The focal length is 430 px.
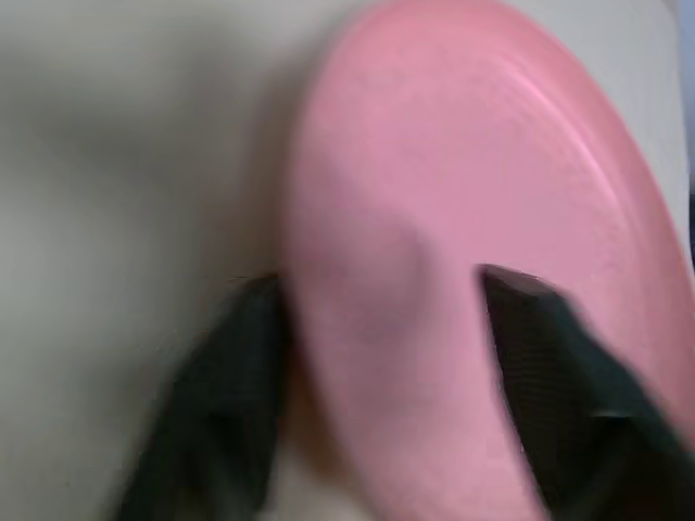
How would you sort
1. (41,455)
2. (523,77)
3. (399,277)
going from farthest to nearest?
(523,77), (399,277), (41,455)

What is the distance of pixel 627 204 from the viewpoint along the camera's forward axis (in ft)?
0.68

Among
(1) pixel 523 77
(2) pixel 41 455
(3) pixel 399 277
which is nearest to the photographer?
(2) pixel 41 455

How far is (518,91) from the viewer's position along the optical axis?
17.9cm

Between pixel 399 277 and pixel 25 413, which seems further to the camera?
pixel 399 277

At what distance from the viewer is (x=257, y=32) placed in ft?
0.38

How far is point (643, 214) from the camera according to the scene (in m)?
0.21

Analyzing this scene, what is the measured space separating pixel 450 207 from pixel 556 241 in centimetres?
6.5

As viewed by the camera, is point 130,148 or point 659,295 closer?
point 130,148

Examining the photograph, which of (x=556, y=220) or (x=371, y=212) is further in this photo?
(x=556, y=220)

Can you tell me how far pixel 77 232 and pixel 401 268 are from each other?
7.6cm

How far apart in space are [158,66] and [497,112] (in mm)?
128

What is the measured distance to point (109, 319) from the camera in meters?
0.08

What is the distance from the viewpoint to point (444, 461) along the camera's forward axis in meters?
0.09

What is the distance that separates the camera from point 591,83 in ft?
0.66

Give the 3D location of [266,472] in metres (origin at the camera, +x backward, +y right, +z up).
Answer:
(-0.072, -0.013, -0.036)

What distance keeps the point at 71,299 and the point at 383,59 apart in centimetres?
10.6

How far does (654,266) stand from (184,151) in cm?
21.9

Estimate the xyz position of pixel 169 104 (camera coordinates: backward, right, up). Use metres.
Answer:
(-0.097, -0.039, 0.035)

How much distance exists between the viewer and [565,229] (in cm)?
18.3

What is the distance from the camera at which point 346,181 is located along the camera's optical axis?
0.373ft

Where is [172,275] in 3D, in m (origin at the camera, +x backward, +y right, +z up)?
(-0.088, -0.035, -0.003)

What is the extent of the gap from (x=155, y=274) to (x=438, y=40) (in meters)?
0.12
